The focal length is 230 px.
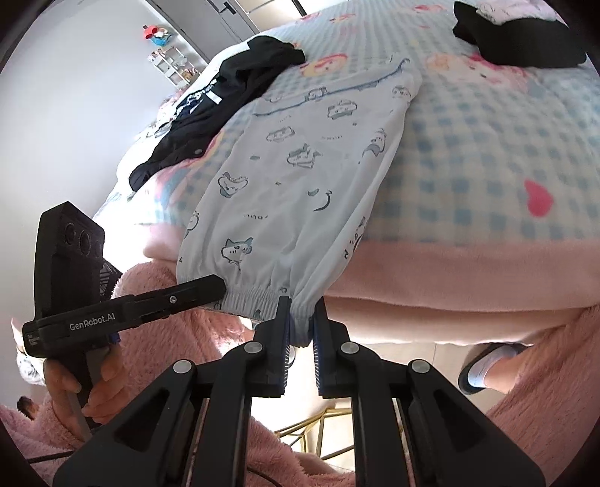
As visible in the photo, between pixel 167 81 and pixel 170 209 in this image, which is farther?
pixel 167 81

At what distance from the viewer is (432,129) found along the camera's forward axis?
184 mm

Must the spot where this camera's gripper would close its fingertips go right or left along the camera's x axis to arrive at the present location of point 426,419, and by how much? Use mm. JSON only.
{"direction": "right", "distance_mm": 36}

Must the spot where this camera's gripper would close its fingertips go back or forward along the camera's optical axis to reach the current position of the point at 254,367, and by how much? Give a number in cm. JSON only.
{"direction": "back", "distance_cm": 5.7}

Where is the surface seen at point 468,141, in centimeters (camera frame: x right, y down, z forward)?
(16.0, -9.7, 15.6)

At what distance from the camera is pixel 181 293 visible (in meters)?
0.134

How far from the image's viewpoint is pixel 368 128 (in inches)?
8.00

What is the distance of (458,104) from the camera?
0.174 metres

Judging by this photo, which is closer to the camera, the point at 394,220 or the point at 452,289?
the point at 452,289

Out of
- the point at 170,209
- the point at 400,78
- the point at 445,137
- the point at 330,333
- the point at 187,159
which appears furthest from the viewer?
the point at 187,159

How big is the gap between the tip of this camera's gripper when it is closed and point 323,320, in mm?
33

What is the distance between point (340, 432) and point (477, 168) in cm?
69.2

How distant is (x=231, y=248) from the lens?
6.82 inches

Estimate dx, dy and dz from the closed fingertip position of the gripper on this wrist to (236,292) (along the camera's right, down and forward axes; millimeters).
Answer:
(-43, -3, 23)

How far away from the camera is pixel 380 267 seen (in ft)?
0.582

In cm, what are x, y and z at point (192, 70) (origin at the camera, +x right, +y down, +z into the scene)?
(-126.2, -206.7, 195.0)

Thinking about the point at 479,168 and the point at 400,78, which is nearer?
the point at 479,168

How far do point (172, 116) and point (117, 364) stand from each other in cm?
74.8

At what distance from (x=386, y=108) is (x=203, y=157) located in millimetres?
291

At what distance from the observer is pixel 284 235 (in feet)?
0.544

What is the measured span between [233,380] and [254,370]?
0.040ft

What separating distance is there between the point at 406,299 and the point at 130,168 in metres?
0.764

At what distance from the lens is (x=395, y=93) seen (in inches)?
8.27

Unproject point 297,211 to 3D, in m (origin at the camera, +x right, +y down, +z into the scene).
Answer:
(0.000, -0.025, 0.175)

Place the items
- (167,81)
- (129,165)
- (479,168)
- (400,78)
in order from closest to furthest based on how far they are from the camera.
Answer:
(479,168) → (400,78) → (129,165) → (167,81)

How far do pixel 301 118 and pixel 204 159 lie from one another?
0.578ft

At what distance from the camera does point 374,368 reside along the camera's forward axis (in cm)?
6.6
